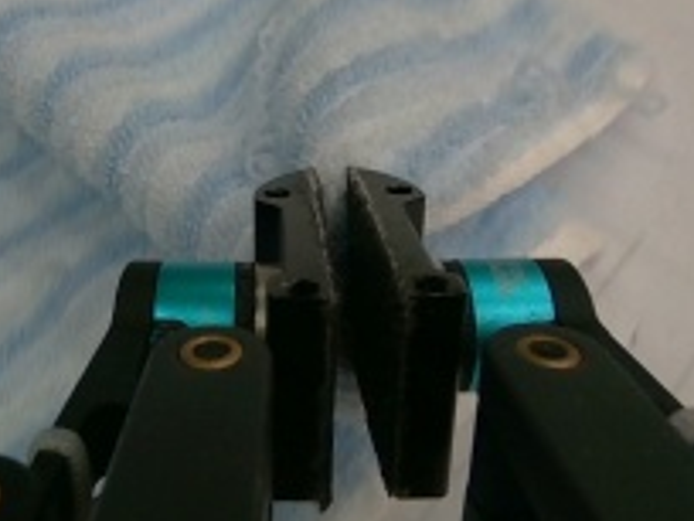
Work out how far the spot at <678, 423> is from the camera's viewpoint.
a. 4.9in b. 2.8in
b.
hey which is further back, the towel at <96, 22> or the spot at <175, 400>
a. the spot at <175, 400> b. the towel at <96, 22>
b.
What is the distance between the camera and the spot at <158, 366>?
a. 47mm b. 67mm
b.
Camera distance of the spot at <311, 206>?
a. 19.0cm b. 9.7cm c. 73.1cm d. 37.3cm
b.
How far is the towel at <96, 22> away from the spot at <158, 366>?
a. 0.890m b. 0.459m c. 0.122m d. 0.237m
c.
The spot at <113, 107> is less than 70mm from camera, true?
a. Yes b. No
b.
